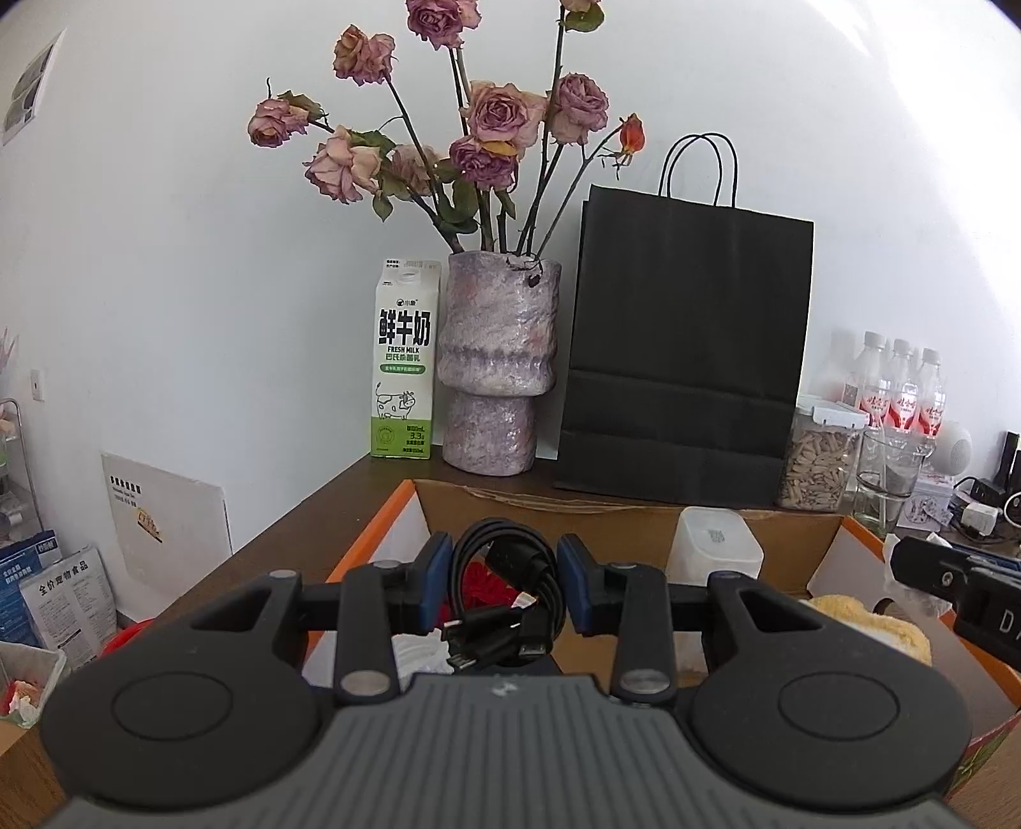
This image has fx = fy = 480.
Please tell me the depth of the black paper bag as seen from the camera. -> Approximately 0.460 m.
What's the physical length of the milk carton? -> Approximately 0.236 m.
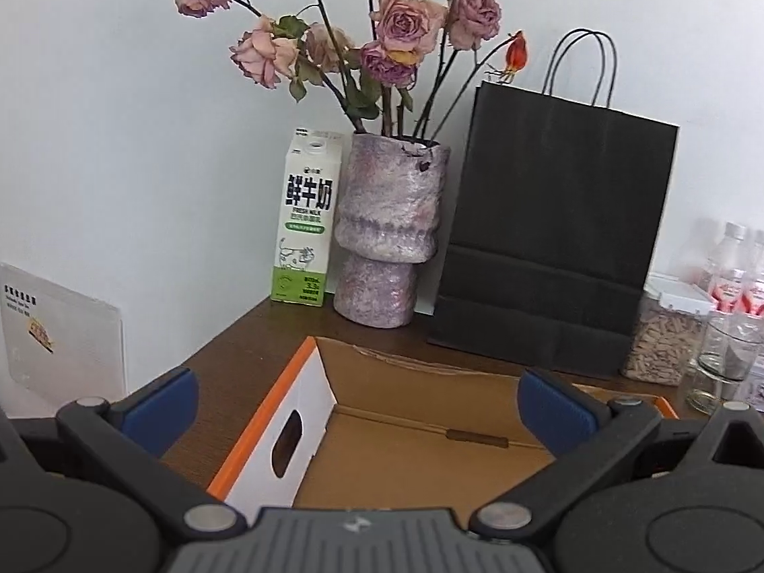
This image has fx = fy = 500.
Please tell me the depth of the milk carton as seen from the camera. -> Approximately 0.643 m.
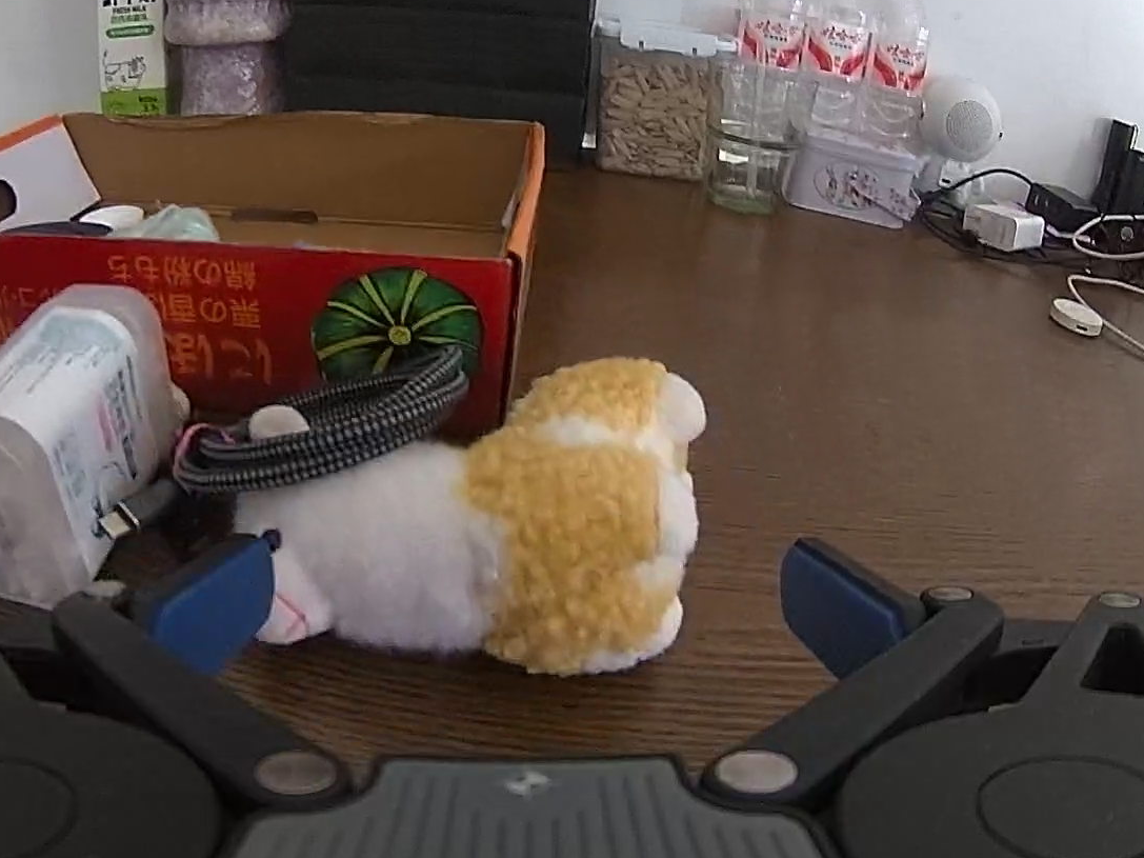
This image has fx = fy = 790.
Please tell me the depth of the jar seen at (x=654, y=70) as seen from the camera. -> Approximately 0.599 m.
